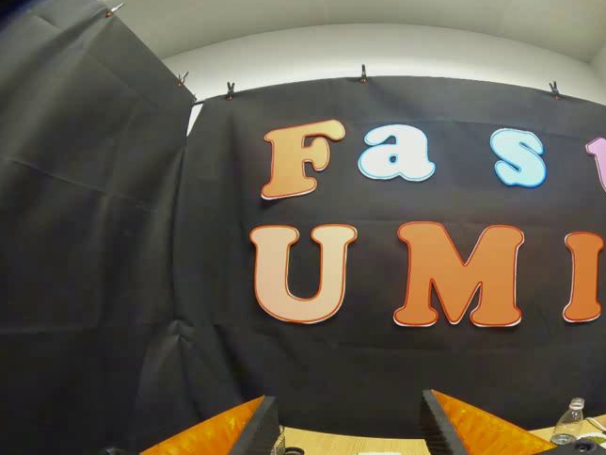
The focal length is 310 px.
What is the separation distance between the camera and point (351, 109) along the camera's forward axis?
991mm

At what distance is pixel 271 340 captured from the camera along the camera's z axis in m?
0.811

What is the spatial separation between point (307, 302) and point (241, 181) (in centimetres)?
52.5

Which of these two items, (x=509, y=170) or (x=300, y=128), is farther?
(x=300, y=128)

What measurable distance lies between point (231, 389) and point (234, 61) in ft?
5.868

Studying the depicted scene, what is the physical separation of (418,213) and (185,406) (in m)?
0.979

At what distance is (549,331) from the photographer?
1.862 feet

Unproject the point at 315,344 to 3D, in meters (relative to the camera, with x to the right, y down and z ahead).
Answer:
(0.029, 0.361, 0.765)

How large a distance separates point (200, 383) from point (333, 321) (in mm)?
503

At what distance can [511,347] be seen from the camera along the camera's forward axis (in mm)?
592

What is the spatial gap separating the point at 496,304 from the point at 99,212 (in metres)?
1.054

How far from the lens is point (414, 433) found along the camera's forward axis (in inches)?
23.45

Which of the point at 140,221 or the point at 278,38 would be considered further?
the point at 278,38

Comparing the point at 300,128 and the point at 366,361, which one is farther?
the point at 300,128

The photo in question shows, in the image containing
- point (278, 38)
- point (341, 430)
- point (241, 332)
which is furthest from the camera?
point (278, 38)

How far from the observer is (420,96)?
3.042ft

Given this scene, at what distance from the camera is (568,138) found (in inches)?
27.40

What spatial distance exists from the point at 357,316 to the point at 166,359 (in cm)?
58.6

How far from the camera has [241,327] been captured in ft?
2.813

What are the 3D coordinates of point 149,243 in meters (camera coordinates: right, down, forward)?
(-0.463, 0.041, 0.818)

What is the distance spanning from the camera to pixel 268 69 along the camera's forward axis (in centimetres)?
132.9

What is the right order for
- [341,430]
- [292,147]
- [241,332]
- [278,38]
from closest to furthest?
[341,430]
[241,332]
[292,147]
[278,38]

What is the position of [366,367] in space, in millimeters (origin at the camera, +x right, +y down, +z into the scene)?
(162, 419, 700)
